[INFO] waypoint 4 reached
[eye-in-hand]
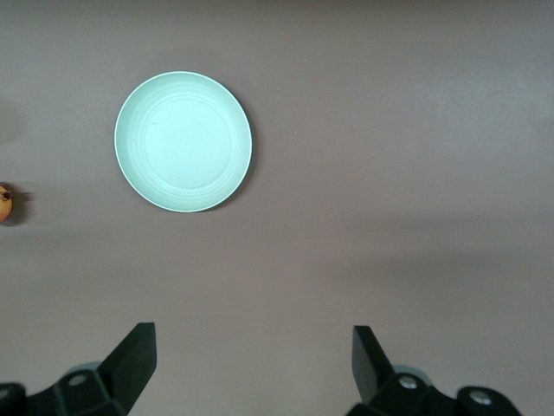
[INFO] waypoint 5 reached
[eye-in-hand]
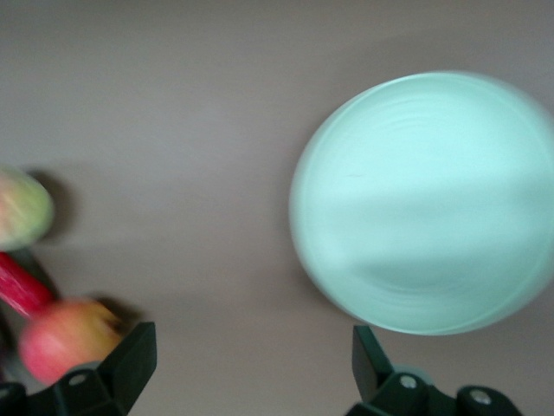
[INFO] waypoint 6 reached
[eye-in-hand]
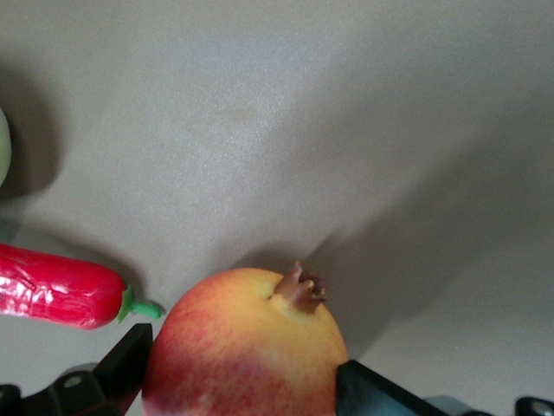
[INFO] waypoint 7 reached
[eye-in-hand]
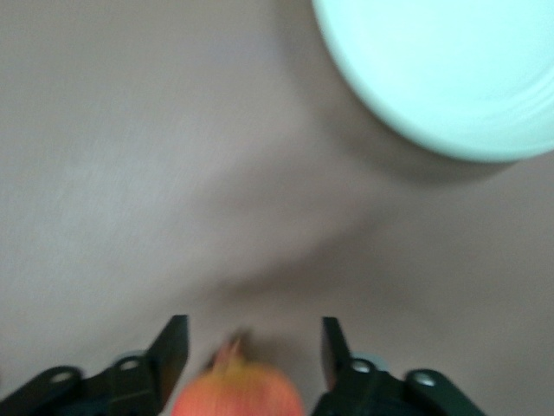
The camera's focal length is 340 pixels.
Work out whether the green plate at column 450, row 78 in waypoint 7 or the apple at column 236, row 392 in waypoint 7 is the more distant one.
The green plate.

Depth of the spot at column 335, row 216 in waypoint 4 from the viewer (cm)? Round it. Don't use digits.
Fifty-nine centimetres.

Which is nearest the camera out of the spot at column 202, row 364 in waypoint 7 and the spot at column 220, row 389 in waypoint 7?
The spot at column 220, row 389 in waypoint 7.

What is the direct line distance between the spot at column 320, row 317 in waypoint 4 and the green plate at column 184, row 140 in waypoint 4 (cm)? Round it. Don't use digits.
Forty centimetres.

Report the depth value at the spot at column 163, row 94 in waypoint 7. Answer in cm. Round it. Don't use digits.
Twenty centimetres.

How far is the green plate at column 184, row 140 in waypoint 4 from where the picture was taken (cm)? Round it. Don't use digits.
Fifty-seven centimetres.

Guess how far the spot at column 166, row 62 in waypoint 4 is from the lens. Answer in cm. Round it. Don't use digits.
Fifty-five centimetres.

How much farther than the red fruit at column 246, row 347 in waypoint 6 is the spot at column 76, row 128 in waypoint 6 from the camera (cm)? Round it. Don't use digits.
Six centimetres.

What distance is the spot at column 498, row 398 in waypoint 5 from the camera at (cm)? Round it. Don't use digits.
Nine centimetres.

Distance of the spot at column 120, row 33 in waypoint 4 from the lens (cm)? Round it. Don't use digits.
Fifty-four centimetres.

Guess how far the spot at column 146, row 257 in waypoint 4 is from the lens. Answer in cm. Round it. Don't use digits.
Sixty-one centimetres.

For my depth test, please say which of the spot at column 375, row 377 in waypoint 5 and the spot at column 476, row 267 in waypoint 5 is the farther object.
The spot at column 476, row 267 in waypoint 5.

